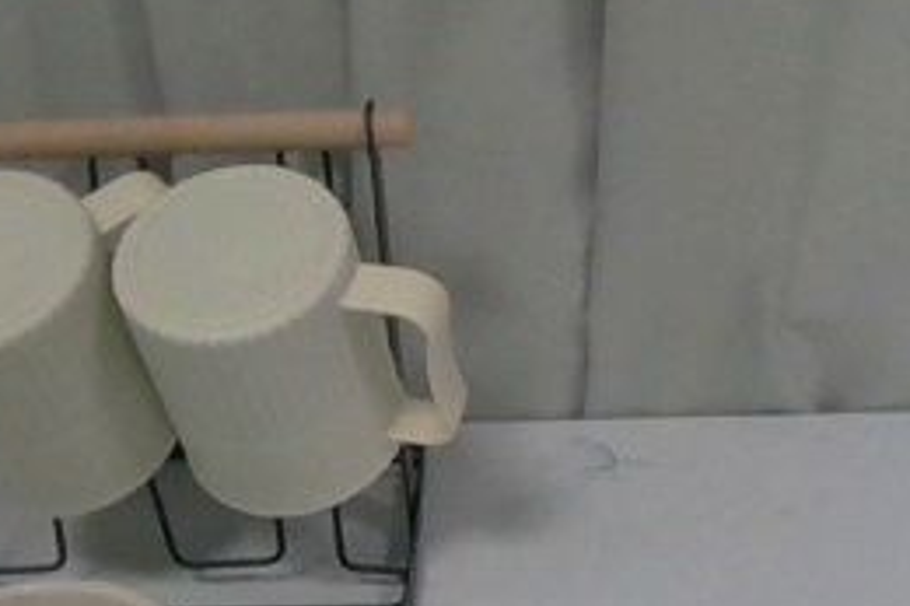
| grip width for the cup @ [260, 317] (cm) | 8.8 |
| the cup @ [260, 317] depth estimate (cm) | 41.9 |
